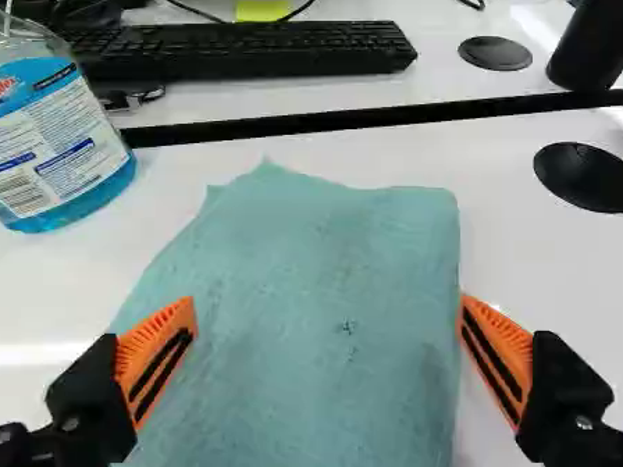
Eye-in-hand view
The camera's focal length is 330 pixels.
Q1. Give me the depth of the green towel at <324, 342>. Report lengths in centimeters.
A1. 18.7 cm

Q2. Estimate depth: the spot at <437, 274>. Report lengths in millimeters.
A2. 212 mm

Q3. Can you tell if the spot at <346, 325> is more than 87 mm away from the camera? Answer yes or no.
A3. yes

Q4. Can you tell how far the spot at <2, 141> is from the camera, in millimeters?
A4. 210 mm

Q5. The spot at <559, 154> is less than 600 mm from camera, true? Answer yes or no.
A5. yes

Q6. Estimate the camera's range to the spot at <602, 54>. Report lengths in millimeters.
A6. 315 mm

